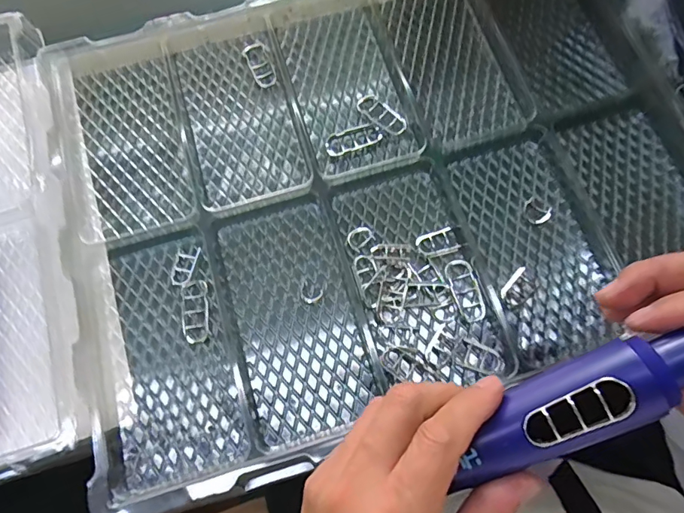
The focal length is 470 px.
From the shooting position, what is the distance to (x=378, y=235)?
0.412 m

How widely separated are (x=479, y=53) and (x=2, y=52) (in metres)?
0.491

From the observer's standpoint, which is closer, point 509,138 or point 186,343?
point 186,343

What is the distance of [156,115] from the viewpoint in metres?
0.459

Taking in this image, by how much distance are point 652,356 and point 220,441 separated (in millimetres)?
293

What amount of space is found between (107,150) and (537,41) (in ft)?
1.438

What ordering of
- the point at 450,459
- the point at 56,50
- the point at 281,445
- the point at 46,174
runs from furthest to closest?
the point at 56,50, the point at 46,174, the point at 281,445, the point at 450,459

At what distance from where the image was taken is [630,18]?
1.462 feet

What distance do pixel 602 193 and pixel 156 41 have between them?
17.41 inches

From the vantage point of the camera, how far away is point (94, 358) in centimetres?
37.6

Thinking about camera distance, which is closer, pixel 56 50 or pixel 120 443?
pixel 120 443

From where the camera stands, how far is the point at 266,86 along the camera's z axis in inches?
18.24

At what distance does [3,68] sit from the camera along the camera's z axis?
48.0 centimetres

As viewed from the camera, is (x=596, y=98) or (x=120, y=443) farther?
(x=596, y=98)

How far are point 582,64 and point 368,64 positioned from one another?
0.691 ft

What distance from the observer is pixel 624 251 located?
399mm

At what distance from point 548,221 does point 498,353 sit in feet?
0.418

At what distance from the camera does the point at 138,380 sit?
375 millimetres

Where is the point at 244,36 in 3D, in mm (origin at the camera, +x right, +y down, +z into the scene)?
(-100, -228, 485)

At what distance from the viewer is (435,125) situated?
44.7 cm

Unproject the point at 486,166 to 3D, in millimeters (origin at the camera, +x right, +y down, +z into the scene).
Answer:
(132, -82, 430)

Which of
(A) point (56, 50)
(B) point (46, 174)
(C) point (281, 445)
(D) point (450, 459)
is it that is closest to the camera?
(D) point (450, 459)

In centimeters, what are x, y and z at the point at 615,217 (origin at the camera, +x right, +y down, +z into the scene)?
(23.9, -3.4, 41.0)
